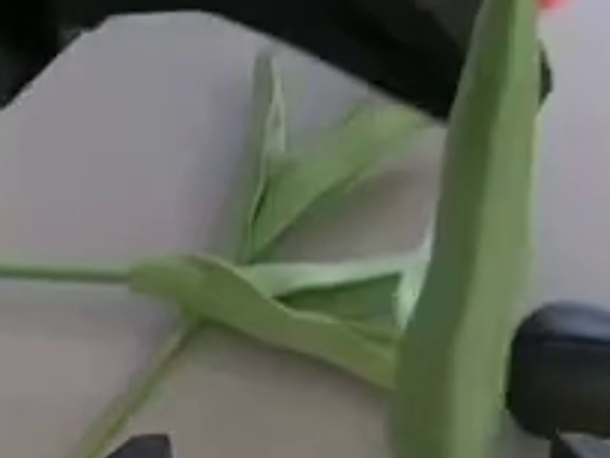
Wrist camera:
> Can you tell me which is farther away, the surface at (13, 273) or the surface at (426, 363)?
The surface at (13, 273)
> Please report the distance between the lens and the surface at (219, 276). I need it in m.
Around 0.276 m
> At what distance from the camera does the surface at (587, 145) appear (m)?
Around 0.309 m
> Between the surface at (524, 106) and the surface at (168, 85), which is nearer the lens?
The surface at (524, 106)
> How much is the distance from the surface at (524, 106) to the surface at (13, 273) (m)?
Around 0.211 m
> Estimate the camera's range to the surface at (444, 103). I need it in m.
Around 0.160 m
